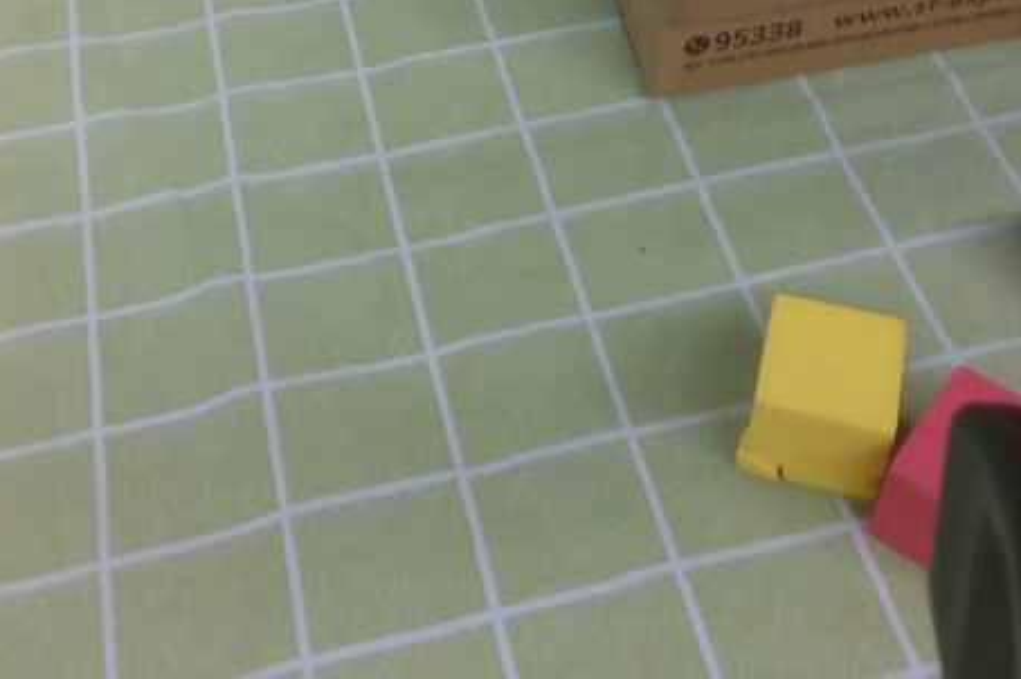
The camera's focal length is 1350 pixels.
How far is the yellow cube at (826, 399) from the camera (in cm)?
38.2
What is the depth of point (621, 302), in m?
0.429
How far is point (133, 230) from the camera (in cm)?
45.4
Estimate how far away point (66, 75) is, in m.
0.505
